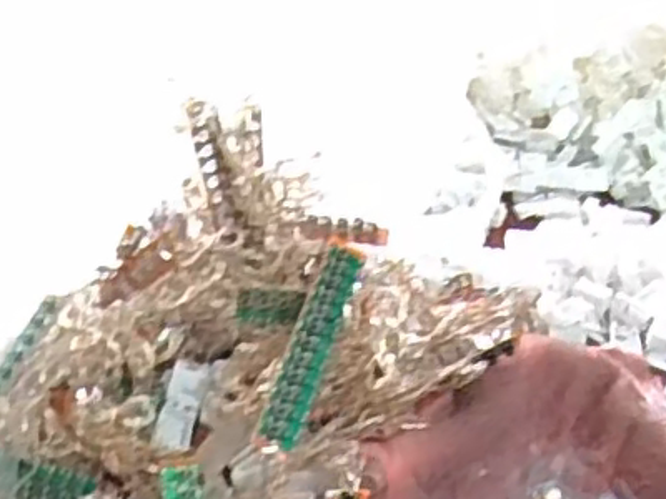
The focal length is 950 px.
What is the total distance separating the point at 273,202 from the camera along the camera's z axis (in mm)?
585

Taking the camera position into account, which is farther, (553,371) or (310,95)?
(310,95)

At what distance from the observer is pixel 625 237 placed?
2.393 ft

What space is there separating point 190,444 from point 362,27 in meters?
0.514

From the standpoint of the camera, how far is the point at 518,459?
50.3cm

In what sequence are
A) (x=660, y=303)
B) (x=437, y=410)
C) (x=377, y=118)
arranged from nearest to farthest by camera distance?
(x=437, y=410) → (x=660, y=303) → (x=377, y=118)

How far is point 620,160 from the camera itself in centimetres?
83.0

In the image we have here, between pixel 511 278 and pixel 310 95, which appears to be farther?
pixel 310 95

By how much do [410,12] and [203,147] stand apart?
41.8 cm

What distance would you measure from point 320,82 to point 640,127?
0.935 feet

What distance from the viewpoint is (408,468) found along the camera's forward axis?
44.4cm

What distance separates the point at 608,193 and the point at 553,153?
2.59 inches

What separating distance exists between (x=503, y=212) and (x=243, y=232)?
279 mm

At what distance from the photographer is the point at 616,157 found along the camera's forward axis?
832mm

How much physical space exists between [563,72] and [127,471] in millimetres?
555

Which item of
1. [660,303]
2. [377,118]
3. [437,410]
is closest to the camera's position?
[437,410]

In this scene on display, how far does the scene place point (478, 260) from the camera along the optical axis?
69.1 cm

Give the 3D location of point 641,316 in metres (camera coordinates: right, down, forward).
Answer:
(0.212, 0.046, 0.654)

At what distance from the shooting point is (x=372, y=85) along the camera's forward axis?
0.855 metres

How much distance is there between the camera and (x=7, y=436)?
1.553 ft

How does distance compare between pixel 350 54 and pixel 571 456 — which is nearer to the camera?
pixel 571 456

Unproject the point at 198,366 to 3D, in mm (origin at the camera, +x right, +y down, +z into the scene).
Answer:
(-77, 67, 547)

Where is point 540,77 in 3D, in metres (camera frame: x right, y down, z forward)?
(0.188, -0.156, 0.862)
